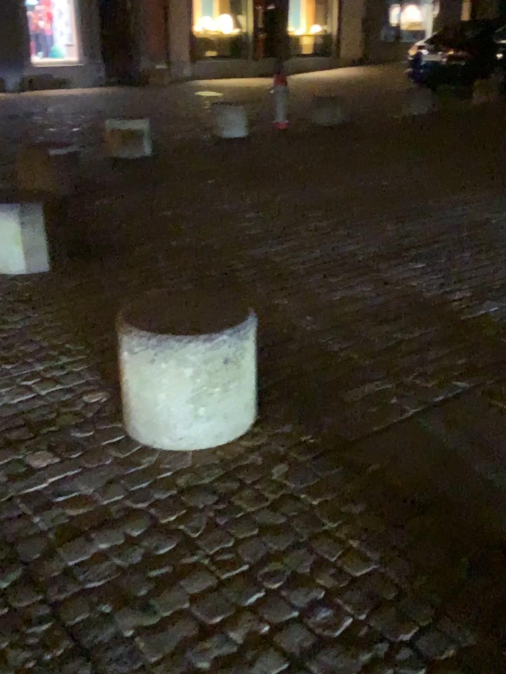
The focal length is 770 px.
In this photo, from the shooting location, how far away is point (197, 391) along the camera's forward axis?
2532 millimetres

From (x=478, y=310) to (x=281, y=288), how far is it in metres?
1.03

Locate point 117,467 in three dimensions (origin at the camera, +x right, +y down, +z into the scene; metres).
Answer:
(-0.45, 0.43, 2.53)

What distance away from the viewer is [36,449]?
8.66ft

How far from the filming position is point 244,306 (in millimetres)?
3792

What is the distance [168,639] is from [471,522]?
0.95 metres

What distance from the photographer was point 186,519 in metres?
2.26

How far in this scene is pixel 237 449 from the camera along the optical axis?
8.56 ft

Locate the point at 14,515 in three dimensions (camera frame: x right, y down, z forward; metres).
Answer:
(-0.71, 0.53, 2.29)

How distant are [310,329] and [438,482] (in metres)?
1.30

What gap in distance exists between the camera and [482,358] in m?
3.27

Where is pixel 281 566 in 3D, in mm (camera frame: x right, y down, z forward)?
(77, 619, 2052)

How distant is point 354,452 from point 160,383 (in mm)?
692

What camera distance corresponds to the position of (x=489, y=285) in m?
4.15

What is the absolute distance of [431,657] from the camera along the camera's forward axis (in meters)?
1.74

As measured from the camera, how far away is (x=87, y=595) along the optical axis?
6.44 feet
